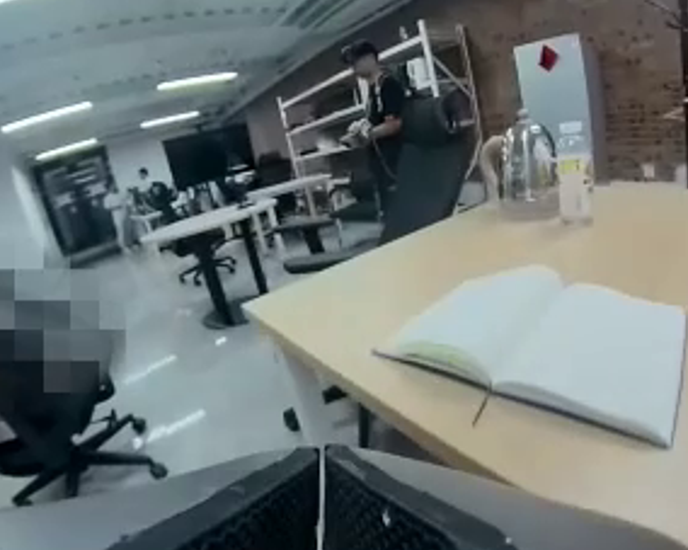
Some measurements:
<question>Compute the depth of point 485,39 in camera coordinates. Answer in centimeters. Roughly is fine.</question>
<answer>332</answer>
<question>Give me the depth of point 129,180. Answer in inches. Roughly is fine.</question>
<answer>209</answer>
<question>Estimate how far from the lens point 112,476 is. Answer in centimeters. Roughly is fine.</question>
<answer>120</answer>
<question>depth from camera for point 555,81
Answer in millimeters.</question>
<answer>2432</answer>
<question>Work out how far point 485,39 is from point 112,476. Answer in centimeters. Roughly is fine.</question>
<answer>457</answer>
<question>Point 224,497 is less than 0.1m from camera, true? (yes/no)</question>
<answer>Yes.</answer>
